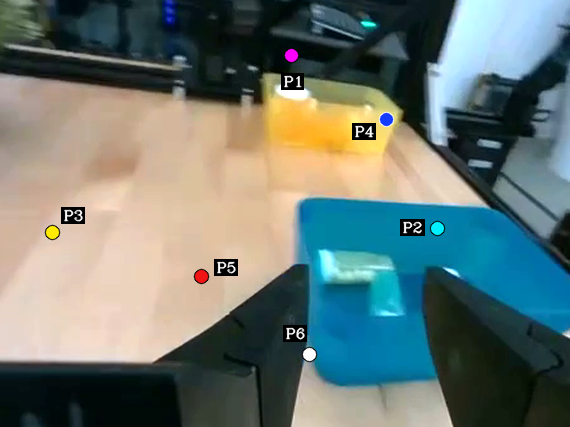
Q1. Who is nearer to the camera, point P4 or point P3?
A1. point P3

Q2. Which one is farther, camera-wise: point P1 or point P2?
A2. point P1

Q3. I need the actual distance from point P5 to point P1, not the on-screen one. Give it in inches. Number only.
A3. 34.6

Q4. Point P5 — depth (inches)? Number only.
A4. 12.9

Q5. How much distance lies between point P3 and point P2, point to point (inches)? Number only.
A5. 12.6

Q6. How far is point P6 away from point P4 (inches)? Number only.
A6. 15.4

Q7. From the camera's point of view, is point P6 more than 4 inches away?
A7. Yes

